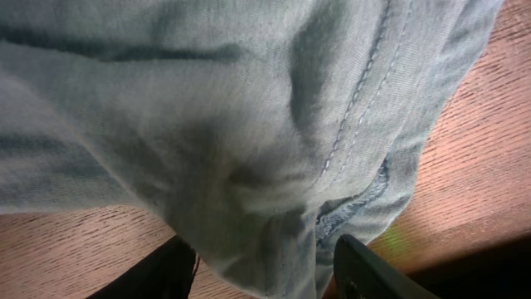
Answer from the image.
- gap between jaw tips and the cloth at pixel (235, 115)? (Unit: mm)
- 48 mm
